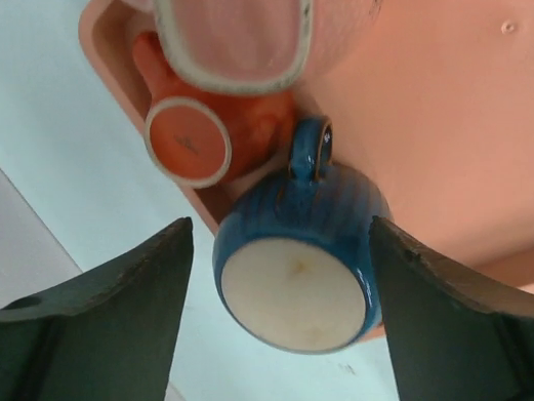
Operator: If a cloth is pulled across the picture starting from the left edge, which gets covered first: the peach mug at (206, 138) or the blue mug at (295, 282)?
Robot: the peach mug
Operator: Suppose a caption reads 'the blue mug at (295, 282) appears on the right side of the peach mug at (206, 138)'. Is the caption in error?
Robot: no
